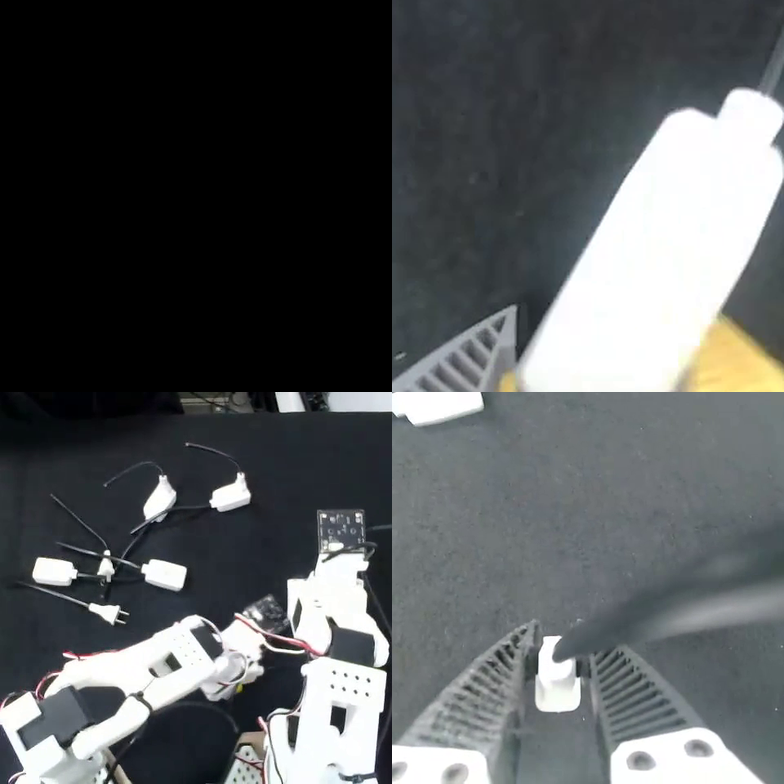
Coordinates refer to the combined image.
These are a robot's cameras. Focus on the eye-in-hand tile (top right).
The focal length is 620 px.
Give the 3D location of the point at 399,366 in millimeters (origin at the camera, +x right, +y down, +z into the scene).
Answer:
(-38, 35, 121)

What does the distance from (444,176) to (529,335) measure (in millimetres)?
35

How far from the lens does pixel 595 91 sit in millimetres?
112

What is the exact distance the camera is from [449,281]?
0.387ft

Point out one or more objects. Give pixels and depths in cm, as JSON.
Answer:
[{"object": "white outlet socket", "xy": [659, 271], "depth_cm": 9.9}]

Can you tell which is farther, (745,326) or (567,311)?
(745,326)

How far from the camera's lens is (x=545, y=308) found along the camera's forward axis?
0.393ft

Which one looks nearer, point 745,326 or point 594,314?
point 594,314

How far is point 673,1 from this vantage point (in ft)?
0.36

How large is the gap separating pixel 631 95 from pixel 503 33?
25mm

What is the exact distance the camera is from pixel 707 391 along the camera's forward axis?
99 mm

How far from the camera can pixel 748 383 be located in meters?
0.10

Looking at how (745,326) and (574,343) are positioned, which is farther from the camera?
(745,326)

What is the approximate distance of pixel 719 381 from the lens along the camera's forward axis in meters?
0.10

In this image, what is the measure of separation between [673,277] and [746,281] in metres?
0.03

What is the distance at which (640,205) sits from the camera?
0.10m

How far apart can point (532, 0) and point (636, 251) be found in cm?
4.7

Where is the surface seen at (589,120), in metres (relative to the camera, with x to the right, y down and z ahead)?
(0.000, -0.014, 0.113)
